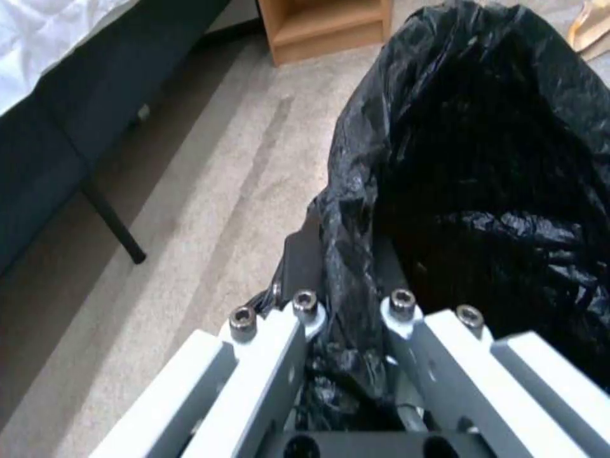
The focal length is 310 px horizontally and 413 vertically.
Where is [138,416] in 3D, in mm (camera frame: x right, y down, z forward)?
(-38, 32, 69)

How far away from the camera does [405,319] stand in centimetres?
9.6

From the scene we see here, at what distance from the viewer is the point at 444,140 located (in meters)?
0.169

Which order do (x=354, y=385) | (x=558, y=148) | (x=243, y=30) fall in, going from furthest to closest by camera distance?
(x=243, y=30), (x=558, y=148), (x=354, y=385)

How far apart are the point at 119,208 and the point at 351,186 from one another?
91.0 cm

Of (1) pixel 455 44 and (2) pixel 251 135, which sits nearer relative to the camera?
(1) pixel 455 44

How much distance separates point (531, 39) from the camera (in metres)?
0.146

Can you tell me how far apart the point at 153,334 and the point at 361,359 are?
0.565 metres

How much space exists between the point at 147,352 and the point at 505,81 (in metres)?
0.584

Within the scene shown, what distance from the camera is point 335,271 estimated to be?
0.100 m

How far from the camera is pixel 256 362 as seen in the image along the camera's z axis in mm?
80

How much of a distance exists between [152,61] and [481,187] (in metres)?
0.732

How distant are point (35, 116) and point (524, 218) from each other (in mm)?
630

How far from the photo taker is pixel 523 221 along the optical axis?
0.602 ft

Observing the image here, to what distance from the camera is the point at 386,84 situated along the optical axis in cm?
12.6

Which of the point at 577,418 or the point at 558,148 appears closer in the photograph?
the point at 577,418

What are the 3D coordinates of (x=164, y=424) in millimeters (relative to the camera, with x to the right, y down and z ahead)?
(-31, 32, 68)

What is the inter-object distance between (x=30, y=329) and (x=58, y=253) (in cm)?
19.4

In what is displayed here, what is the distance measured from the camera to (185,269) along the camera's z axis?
63.6 centimetres

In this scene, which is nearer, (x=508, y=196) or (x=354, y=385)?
(x=354, y=385)

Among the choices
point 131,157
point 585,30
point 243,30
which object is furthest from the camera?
point 243,30

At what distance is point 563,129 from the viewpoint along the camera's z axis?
0.154 meters

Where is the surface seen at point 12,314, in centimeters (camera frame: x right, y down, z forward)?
(-69.1, 15.1, 72.2)
